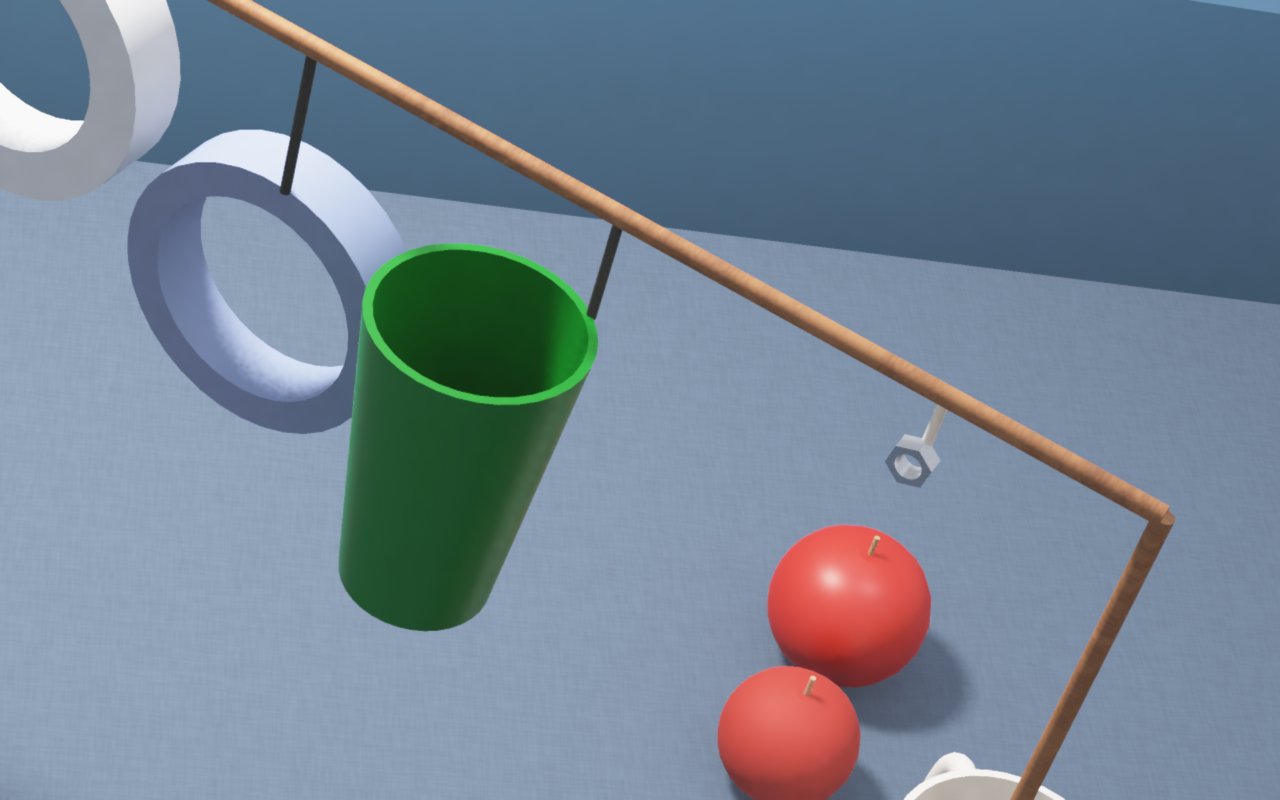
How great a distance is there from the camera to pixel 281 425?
38.33 inches

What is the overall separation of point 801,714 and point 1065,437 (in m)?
0.318

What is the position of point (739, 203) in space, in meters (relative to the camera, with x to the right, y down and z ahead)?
(0.057, -0.112, 1.664)

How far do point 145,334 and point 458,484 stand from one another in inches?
20.74

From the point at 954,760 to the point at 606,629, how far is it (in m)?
0.202

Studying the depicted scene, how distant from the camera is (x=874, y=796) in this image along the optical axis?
1.255 m

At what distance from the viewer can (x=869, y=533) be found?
127.9 cm

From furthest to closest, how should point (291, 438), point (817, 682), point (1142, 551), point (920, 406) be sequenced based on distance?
point (920, 406) > point (291, 438) > point (817, 682) > point (1142, 551)

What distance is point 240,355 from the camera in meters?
0.985

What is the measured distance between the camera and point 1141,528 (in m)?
1.426

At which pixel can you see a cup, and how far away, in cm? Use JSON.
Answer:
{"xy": [446, 445], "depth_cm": 85.4}

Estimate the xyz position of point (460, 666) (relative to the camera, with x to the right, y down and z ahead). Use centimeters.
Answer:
(-7.7, 11.5, 125.3)

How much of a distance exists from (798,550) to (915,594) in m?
0.055

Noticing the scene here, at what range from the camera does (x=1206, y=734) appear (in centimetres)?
133.1

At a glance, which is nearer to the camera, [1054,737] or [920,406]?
[1054,737]

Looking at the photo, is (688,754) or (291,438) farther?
(291,438)

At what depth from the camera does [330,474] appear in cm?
132.0

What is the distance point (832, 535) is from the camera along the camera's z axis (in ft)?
4.187
